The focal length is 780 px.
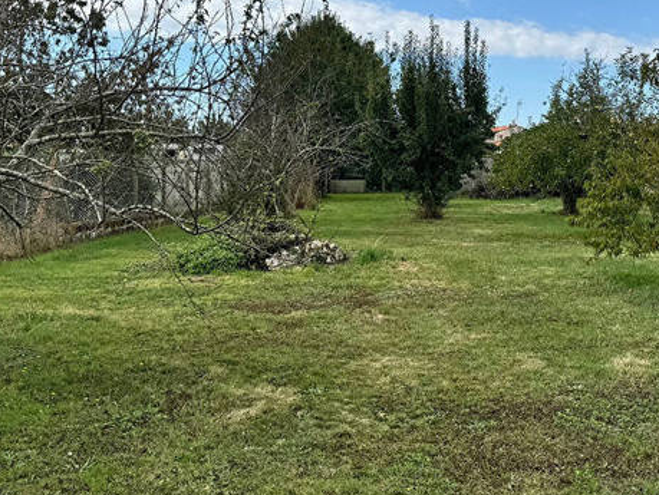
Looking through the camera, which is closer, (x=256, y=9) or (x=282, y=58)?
(x=256, y=9)

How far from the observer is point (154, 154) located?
9.84 meters

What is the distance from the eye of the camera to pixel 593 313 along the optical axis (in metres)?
7.91

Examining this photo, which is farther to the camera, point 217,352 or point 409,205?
point 409,205

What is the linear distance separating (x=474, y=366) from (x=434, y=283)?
13.3ft

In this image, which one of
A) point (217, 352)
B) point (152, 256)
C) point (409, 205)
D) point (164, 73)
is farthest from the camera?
point (409, 205)

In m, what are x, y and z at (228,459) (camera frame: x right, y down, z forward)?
(-0.51, 1.13, 4.52)

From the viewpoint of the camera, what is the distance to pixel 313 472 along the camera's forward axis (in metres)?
4.26

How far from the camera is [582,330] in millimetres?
7181

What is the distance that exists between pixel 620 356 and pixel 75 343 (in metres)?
4.71

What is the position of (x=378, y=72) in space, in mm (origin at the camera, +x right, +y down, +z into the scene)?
(1716, -6046, 26510)

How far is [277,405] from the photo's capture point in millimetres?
5442

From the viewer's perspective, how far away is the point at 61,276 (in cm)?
1149

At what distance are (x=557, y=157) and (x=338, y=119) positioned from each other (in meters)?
6.87

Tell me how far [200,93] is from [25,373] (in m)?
2.51

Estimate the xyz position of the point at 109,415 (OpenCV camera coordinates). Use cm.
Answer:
(-135, 104, 539)

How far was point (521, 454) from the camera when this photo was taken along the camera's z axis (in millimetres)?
4307

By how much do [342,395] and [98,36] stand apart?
10.2ft

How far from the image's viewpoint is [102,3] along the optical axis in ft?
18.8

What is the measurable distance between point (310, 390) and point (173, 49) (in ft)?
8.69

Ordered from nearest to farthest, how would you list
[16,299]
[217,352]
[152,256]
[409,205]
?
[217,352] → [16,299] → [152,256] → [409,205]

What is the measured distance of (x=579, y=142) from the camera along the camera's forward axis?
58.8ft

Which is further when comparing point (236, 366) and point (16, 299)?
point (16, 299)
